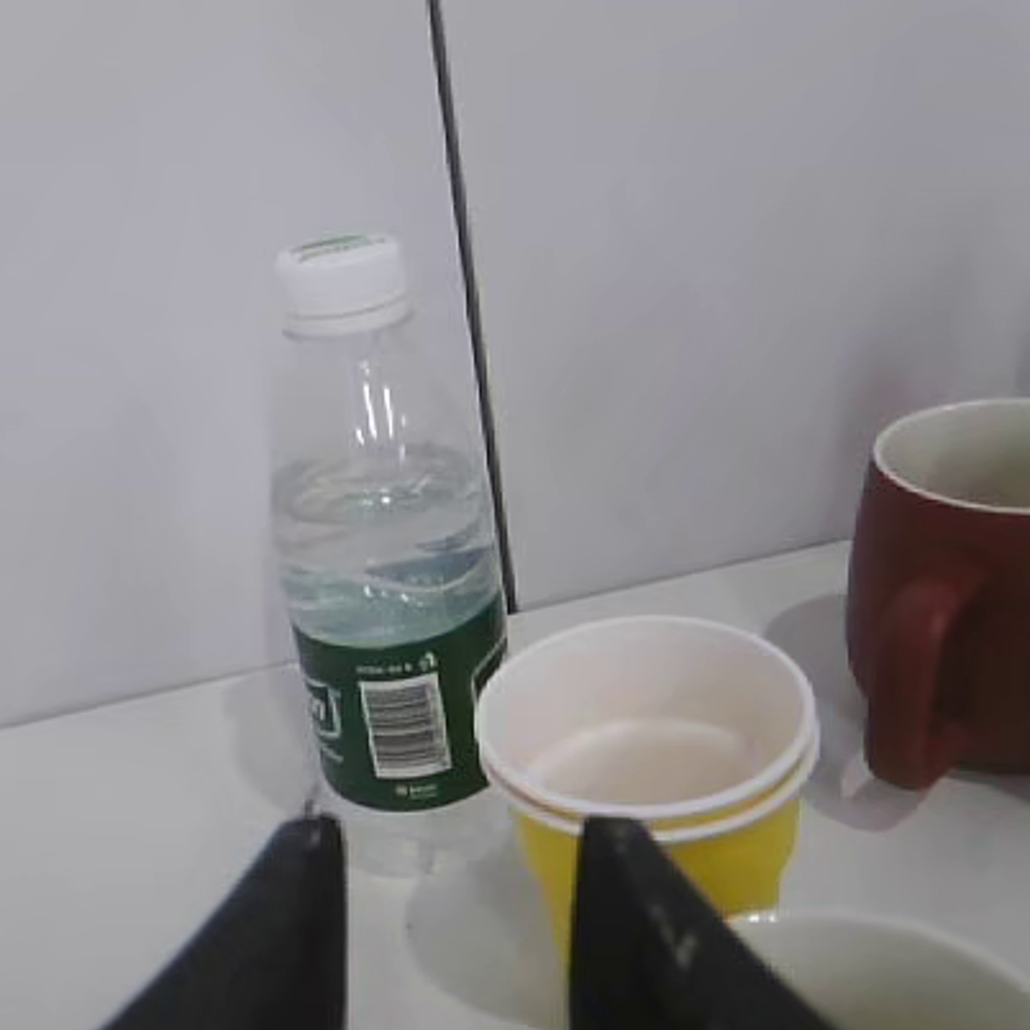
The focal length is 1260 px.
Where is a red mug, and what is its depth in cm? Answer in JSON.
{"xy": [1015, 577], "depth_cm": 32.4}
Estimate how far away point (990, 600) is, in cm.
32.9
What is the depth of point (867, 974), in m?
0.210
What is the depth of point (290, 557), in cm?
32.6
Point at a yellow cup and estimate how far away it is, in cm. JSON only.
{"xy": [662, 772], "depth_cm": 29.5}
